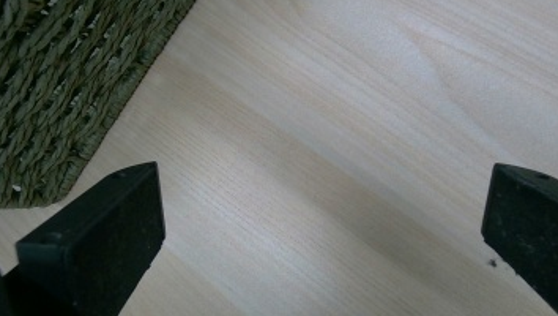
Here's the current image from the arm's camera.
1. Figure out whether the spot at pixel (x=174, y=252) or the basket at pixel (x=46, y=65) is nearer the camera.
basket at pixel (x=46, y=65)
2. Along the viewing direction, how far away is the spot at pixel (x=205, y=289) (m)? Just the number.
0.167
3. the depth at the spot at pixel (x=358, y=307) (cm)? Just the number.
15.0
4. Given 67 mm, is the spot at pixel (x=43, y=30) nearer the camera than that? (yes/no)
No.
